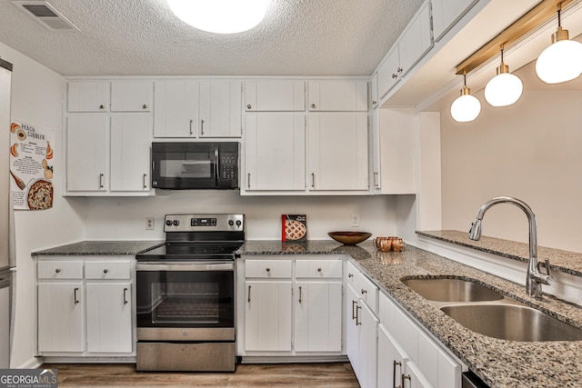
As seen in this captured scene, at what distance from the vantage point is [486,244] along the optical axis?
6.02 feet

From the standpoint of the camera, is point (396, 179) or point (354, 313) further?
point (396, 179)

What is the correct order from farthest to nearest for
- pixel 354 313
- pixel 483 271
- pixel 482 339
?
pixel 354 313 > pixel 483 271 > pixel 482 339

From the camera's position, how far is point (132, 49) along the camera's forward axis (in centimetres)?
222

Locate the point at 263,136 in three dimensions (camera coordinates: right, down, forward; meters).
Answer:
(-0.24, -0.49, 2.71)

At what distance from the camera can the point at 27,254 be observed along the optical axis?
231cm

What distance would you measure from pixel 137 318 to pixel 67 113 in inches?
72.1

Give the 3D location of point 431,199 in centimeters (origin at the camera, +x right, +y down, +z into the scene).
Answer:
(115, 4, 257)

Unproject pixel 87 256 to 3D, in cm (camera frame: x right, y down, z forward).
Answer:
(-154, 48, 238)

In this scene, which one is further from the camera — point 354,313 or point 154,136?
point 154,136

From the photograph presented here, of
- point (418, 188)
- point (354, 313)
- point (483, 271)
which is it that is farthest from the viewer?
point (418, 188)

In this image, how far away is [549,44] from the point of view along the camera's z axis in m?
1.42

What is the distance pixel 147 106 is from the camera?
8.86 feet

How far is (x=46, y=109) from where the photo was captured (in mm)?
2520

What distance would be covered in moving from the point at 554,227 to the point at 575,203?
27 centimetres

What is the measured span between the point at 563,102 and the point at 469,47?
7.21 feet

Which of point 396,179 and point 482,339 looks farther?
point 396,179

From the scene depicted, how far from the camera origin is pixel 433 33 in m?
1.58

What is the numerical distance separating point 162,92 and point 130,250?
52.9 inches

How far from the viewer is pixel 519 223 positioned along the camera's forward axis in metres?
2.96

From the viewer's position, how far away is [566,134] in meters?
2.92

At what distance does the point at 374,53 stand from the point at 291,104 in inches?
30.6

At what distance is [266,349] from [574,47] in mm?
2435
